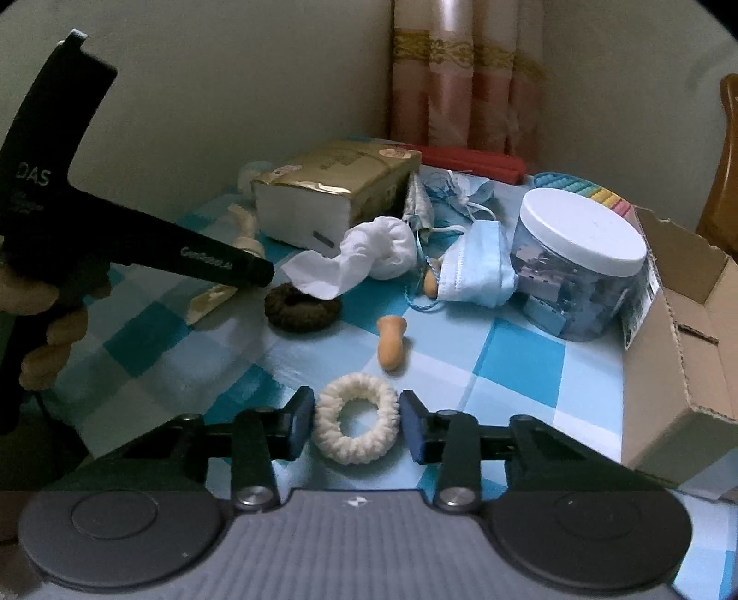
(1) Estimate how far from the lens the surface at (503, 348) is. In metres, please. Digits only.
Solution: 0.202
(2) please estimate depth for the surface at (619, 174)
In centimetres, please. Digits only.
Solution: 80.6
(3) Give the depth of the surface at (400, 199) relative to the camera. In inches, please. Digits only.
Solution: 11.7
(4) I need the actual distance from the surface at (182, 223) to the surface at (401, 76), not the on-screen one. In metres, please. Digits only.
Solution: 0.526
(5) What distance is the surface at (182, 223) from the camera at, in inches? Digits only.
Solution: 13.0
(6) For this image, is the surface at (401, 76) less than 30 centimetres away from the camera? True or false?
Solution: false
